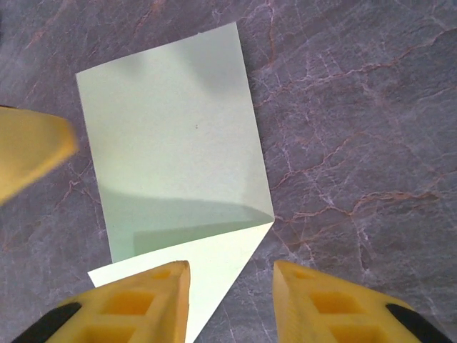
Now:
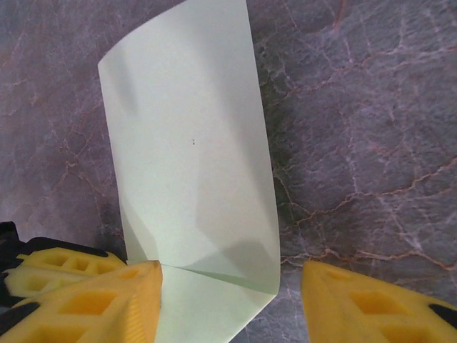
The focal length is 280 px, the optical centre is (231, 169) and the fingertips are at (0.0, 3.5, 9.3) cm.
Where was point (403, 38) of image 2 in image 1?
[308, 71]
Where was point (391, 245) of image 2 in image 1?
[315, 204]
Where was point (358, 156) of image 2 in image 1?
[289, 146]
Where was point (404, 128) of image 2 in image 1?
[315, 125]
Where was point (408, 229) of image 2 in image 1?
[323, 191]
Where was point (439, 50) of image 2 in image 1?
[328, 77]
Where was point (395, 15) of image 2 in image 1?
[303, 58]
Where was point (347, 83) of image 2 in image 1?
[279, 100]
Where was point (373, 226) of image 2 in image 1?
[303, 193]
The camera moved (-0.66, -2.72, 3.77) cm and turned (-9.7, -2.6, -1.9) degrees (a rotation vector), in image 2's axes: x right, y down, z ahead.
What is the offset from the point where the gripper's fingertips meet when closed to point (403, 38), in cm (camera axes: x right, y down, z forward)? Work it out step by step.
Match in image 1: (308, 71)
Lens distortion: small
Corrected for the turn = (308, 71) rotated by (9.7, 2.6, 1.9) degrees = (333, 15)
Parallax in x = 333 − 403 = -70 px
Pixels from centre = 333 − 231 = 102 px
Depth = (focal length × move right − pixels from centre × move ahead) / parallax = (280 × (-0.66) − 102 × 3.77) / (-70) = (-184.8 − 384.54) / (-70) = -569.34 / (-70) = 8.1 cm
Right of the camera = (x − centre x) × depth / focal length = (403 − 231) × 8.1 / 280 = 5.0 cm
Down from the camera = (y − centre y) × depth / focal length = (38 − 169) × 8.1 / 280 = -3.8 cm
From the fingertips = (right, down, depth) − fingertips = (5.0, -3.8, 8.1) − (0.0, 3.5, 9.3) = (5.0, -7.3, -1.2) cm
Between the fingers? no
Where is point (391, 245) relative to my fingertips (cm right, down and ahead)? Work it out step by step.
Match in image 1: (315, 204)
Lens distortion: small
Corrected for the turn = (315, 204) rotated by (9.7, 2.6, 1.9) degrees = (328, 160)
Parallax in y = 160 − 245 = -85 px
Pixels from centre = 160 − 169 = -9 px
Depth = (focal length × move down − pixels from centre × move ahead) / parallax = (280 × (-2.72) − (-9) × 3.77) / (-85) = (-761.6 − (-33.93)) / (-85) = -727.67 / (-85) = 8.6 cm
Right of the camera = (x − centre x) × depth / focal length = (391 − 231) × 8.6 / 280 = 4.9 cm
Down from the camera = (y − centre y) × depth / focal length = (245 − 169) × 8.6 / 280 = 2.3 cm
From the fingertips = (right, down, depth) − fingertips = (4.9, 2.3, 8.6) − (0.0, 3.5, 9.3) = (4.9, -1.2, -0.7) cm
Between the fingers? maybe
